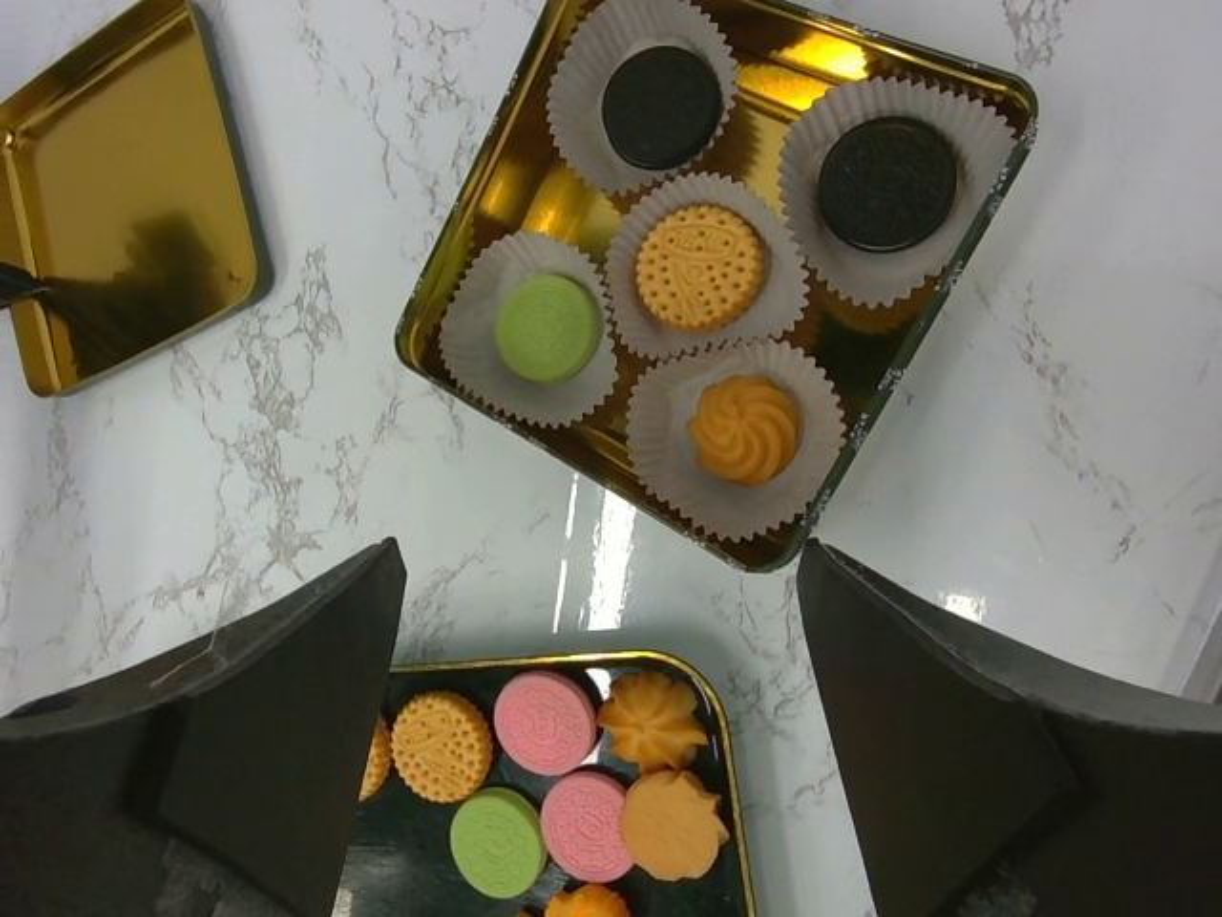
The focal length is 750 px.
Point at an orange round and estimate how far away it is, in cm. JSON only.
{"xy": [701, 268], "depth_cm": 28.3}
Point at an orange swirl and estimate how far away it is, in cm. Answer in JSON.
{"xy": [745, 426], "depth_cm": 27.5}
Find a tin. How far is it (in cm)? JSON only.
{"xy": [554, 203], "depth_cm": 31.0}
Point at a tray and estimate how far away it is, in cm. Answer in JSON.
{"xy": [737, 824], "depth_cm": 27.3}
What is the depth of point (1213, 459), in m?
0.243
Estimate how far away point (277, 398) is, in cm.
37.6
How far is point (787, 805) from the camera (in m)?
0.290
